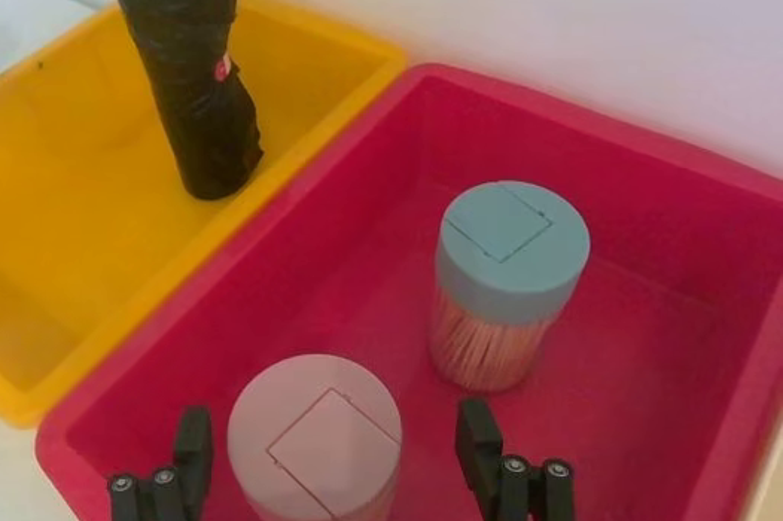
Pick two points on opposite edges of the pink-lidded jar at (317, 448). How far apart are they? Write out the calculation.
Real span ≈ 5.3 cm
Edges: (228, 448), (401, 448)
Span in pixels = 401 - 228 = 173 px
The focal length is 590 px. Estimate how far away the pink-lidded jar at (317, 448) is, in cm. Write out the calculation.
Depth = focal length × real span / span in pixels = 590 × 5.3 / 173 = 18.1 cm
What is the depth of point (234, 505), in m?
0.257
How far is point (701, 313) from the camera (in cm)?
28.9
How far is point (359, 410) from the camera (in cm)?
18.5
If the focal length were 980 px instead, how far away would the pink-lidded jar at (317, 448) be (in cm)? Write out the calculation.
Depth = focal length × real span / span in pixels = 980 × 5.3 / 173 = 30.0 cm
